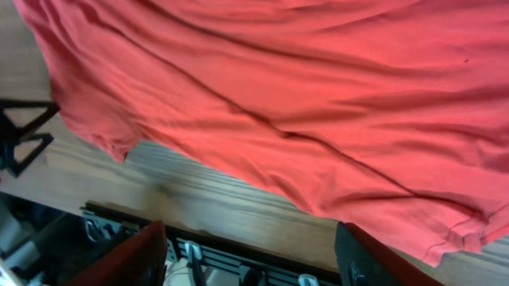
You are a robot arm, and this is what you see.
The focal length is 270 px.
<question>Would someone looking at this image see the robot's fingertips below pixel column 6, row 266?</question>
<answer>No.</answer>
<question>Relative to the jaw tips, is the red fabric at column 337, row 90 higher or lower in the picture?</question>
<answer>In the picture, the red fabric at column 337, row 90 appears higher than the jaw tips.</answer>
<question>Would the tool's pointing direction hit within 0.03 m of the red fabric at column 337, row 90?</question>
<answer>No</answer>
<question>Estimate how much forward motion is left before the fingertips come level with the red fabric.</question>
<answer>0.194 m ahead.</answer>
